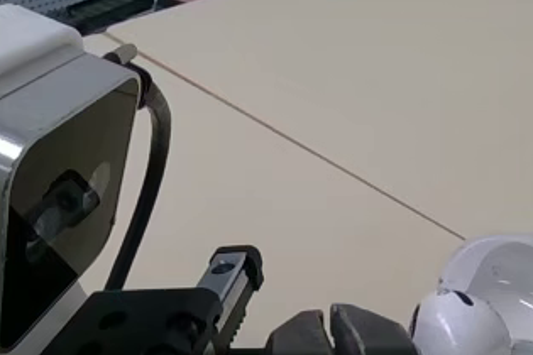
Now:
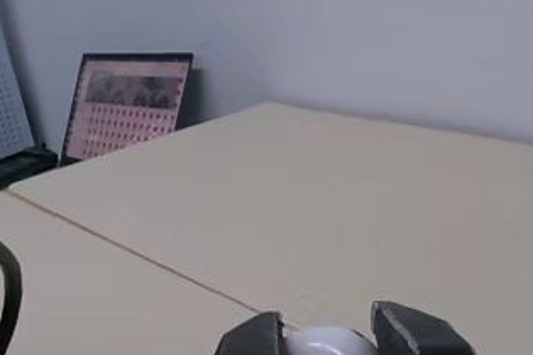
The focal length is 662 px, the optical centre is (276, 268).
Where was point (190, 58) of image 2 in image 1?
out of view
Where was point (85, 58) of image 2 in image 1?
out of view
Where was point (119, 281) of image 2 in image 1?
[232, 143]
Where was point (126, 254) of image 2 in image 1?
[238, 113]
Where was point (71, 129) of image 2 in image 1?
out of view
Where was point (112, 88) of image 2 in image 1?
out of view
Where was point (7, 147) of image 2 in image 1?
out of view
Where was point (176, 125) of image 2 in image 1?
out of view
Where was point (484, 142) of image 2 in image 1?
out of view
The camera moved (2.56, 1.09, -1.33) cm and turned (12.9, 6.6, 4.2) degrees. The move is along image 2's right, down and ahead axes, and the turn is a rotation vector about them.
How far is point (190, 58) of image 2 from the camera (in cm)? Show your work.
Match in image 1: out of view, so can't triangulate
Depth by eye ≈ 91.6 cm
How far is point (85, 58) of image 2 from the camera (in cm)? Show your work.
Match in image 1: out of view, so can't triangulate
Depth by eye ≈ 108.6 cm
